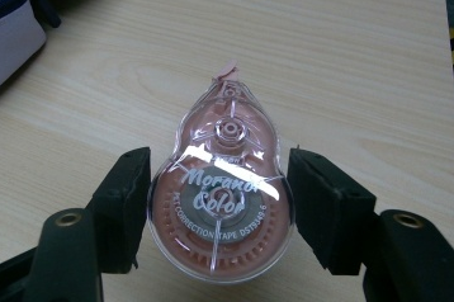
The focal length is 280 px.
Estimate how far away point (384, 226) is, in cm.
6.4
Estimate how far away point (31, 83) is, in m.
0.197
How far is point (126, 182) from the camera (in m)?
0.076
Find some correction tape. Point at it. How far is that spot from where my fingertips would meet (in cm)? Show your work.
Where the fingertips would meet: at (216, 170), depth ≈ 11.2 cm
Correction tape: at (222, 213), depth ≈ 7.8 cm
Ahead = object depth - fingertip depth = 7.8 - 11.2 = -3.4 cm
Right of the fingertips ≈ -0.1 cm
Down from the fingertips ≈ 1.0 cm
Straight-line distance = sqrt(ahead^2 + right^2 + down^2) = sqrt((-3.4)^2 + (-0.1)^2 + 1.0^2) = 3.5 cm
